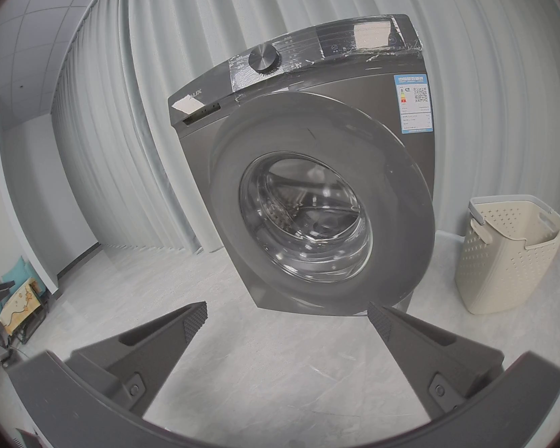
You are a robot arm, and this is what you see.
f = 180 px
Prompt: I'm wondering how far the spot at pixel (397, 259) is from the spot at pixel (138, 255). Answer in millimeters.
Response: The spot at pixel (138, 255) and the spot at pixel (397, 259) are 2227 millimeters apart.

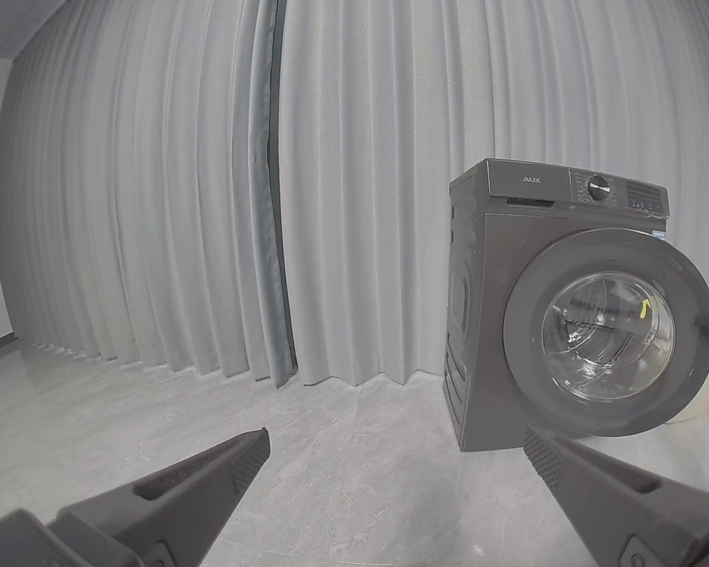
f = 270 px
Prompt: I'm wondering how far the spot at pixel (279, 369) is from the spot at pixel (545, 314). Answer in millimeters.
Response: The spot at pixel (545, 314) and the spot at pixel (279, 369) are 1029 millimeters apart.

